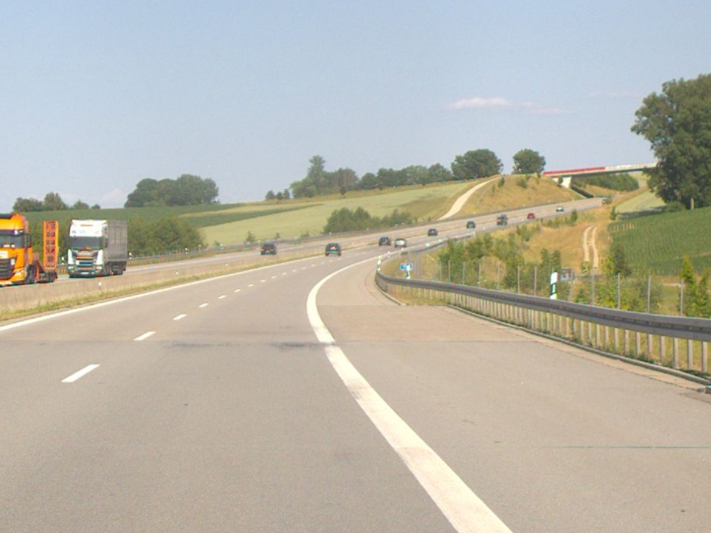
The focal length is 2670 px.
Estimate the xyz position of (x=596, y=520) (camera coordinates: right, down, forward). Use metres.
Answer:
(1.43, 1.50, 15.96)

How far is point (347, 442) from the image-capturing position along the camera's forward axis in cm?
2259

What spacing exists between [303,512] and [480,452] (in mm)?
5233

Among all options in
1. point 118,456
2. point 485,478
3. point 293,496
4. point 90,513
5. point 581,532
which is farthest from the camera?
point 118,456

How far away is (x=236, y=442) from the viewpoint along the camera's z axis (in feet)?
74.0

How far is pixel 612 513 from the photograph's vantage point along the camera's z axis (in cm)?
1641

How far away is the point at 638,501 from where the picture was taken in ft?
56.3

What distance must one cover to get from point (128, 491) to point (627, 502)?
327 cm

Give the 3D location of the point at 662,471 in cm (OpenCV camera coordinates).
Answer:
(223, 149, 1956)

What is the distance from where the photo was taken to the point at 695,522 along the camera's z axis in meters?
15.8

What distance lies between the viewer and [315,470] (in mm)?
19447

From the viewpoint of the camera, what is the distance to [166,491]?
1769 centimetres

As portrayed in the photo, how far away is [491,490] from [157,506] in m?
2.39

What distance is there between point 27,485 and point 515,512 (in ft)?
11.9

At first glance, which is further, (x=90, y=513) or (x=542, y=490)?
(x=542, y=490)

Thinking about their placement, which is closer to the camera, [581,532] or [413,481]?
[581,532]

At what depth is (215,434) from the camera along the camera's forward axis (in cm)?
2374

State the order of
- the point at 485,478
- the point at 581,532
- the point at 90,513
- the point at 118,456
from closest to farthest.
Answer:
the point at 581,532
the point at 90,513
the point at 485,478
the point at 118,456

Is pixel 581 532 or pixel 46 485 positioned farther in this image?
pixel 46 485

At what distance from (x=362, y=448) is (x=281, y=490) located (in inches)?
175

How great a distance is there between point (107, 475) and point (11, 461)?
4.64ft

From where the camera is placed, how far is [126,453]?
21.2m

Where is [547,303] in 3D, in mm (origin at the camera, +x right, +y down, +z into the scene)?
(4477, 871, 62641)
